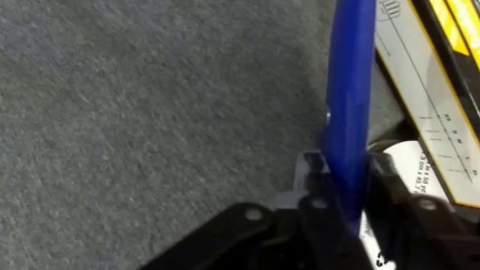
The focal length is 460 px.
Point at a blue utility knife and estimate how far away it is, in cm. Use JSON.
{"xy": [349, 55], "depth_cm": 16.2}
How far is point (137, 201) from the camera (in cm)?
27.9
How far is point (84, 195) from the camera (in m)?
0.27
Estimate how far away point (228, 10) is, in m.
0.28
